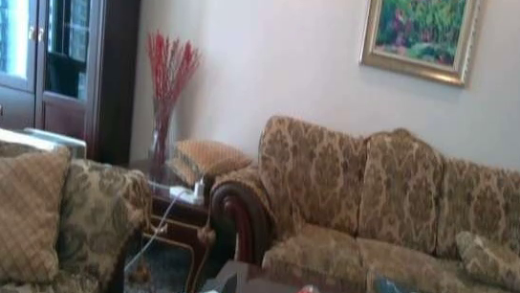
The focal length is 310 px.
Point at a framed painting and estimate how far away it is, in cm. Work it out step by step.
Pixel: (425, 4)
Edge pixels: (370, 6), (477, 26)
Span in the image = √((477 - 370)² + (26 - 6)²) = 109 px
Physical span ≈ 78.7 cm
Depth = focal length · physical span / span in the image = 310 · 78.7 / 109 = 223.8 cm
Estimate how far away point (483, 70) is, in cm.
230.4
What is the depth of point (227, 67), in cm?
246.0
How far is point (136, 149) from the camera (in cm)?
258.4
